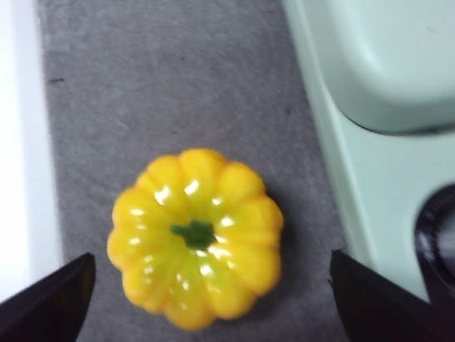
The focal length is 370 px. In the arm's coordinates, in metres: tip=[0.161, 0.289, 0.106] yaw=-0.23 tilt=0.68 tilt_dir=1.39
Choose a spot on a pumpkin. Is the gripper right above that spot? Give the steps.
Pumpkin: at (195, 238)
Where the gripper would land: (217, 270)
Gap right in the picture ~ -0.009 m
Gap up in the picture ~ 0.012 m
Picture right, in the arm's axes = (cos(yaw), sin(yaw)) = (cos(-0.23), sin(-0.23)) = (0.974, -0.228)
Picture up, in the arm's axes = (-sin(yaw), cos(yaw)) = (0.228, 0.974)
Move = gap right * picture right + gap up * picture up = -0.009 * (0.974, -0.228) + 0.012 * (0.228, 0.974) = (-0.006, 0.014) m
New position = tip + move = (0.161, 0.289) + (-0.006, 0.014) = (0.155, 0.303) m
Distance to move = sqrt((-0.006)**2 + 0.014**2) = 0.015 m
Lined up (within 0.02 m)? 0.015 < 0.02, so yes
